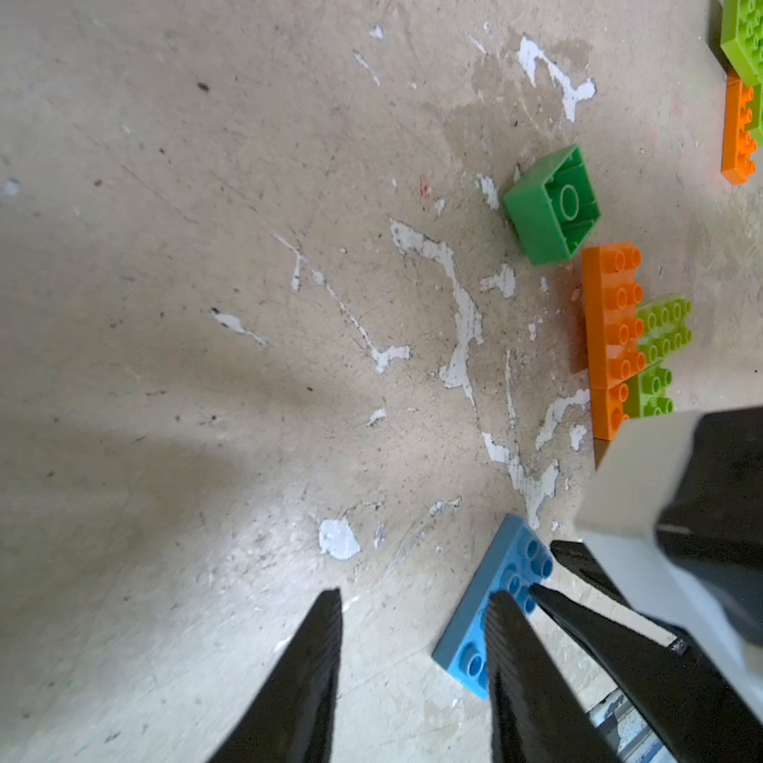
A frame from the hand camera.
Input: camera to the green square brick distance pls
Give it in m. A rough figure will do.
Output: 0.17 m
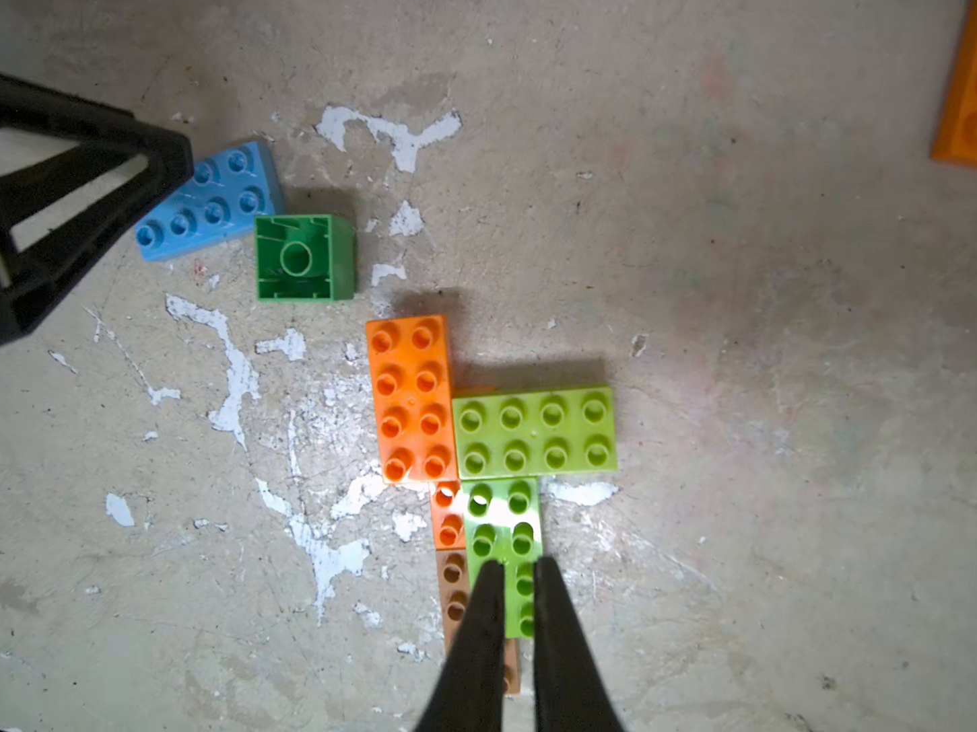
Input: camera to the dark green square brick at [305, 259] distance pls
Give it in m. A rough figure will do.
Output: 0.19 m
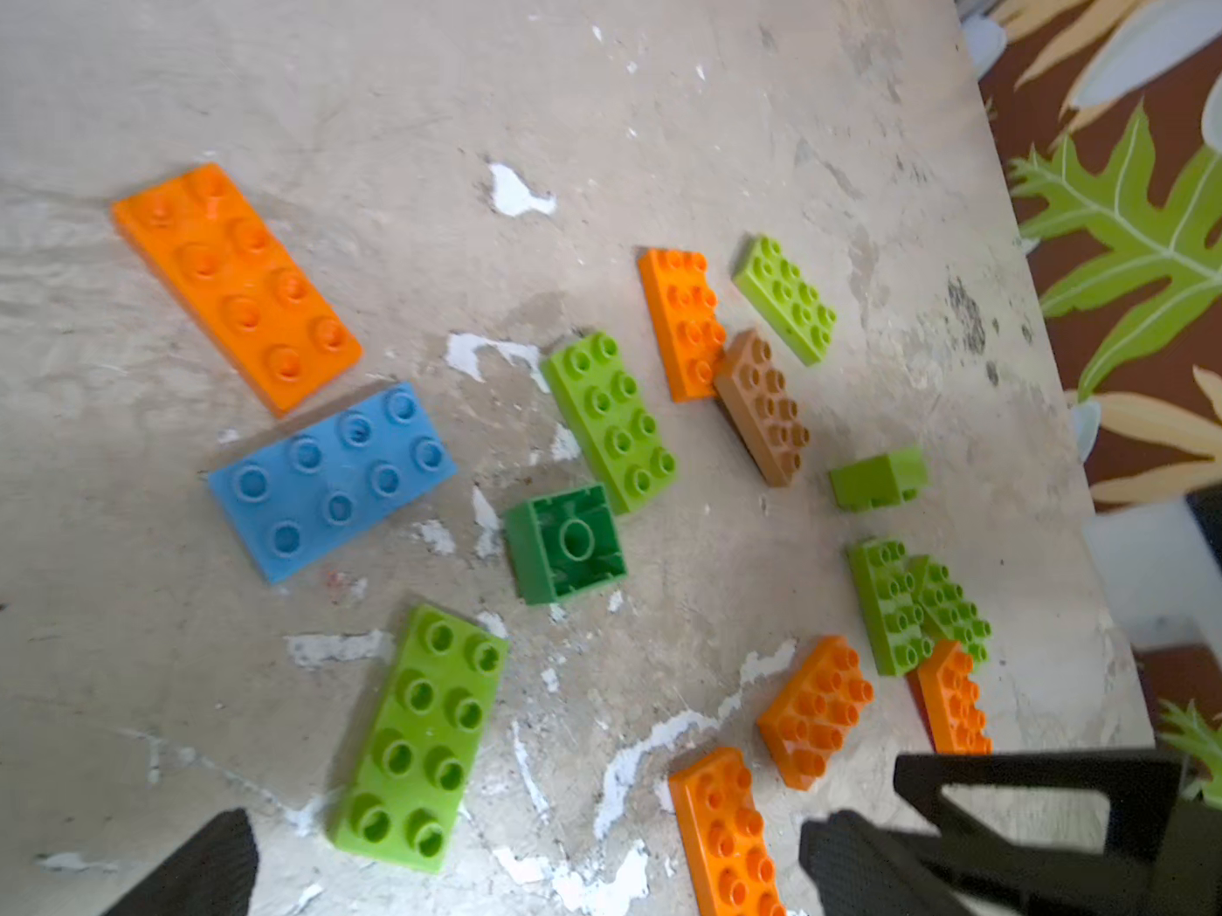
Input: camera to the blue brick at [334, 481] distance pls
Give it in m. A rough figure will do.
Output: 0.17 m
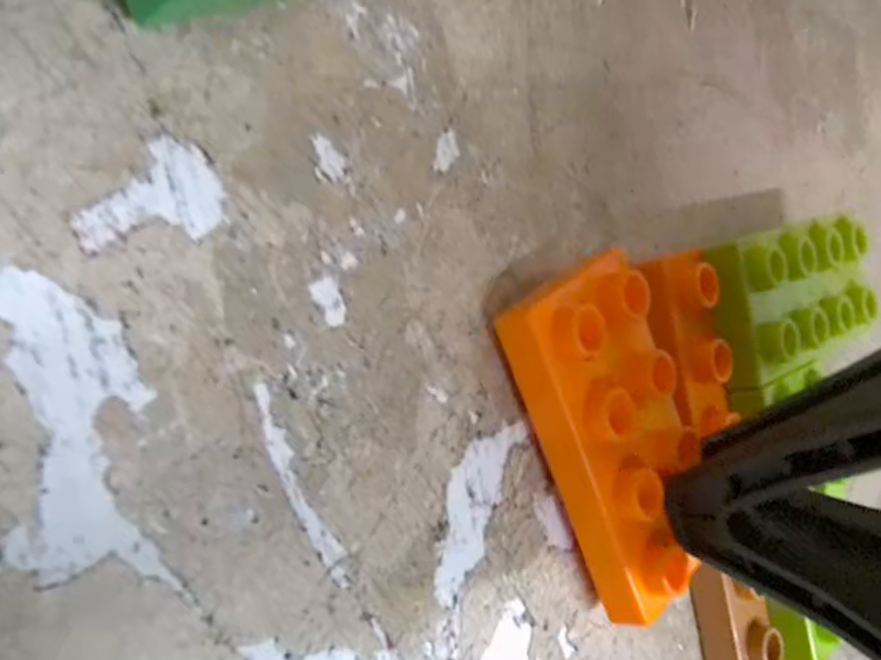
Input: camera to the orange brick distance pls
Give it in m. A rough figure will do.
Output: 0.17 m
